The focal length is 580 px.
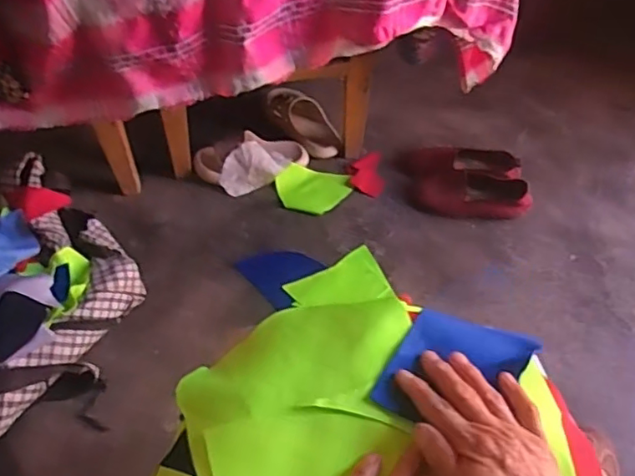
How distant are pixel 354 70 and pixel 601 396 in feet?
2.337

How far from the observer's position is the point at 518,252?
1.139 metres

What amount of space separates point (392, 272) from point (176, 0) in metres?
0.603

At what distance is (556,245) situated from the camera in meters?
1.157

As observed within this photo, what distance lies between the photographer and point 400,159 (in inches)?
48.75

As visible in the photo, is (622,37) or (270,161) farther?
(622,37)

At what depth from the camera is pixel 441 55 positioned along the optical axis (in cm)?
129.2

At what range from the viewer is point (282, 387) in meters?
0.453

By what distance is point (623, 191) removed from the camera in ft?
4.166

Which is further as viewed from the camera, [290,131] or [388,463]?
[290,131]

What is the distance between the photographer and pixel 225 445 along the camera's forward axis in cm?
42.6

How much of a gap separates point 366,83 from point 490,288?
452mm

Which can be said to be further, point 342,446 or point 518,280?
point 518,280

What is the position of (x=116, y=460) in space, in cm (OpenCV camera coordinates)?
(-31.0, 34.3, 89.6)

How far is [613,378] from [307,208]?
626 mm

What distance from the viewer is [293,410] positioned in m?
0.440

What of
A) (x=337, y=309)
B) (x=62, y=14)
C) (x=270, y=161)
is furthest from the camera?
(x=270, y=161)

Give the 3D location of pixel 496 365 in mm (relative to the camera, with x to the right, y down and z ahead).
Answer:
(144, 102, 468)

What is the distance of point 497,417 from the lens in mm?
423

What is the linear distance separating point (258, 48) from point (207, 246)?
40.9 centimetres

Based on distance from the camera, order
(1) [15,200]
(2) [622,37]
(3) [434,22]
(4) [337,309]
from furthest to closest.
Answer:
(2) [622,37]
(1) [15,200]
(3) [434,22]
(4) [337,309]

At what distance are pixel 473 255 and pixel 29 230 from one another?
2.647ft

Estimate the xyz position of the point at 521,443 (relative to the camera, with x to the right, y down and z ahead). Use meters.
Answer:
(0.141, 0.143, 0.403)
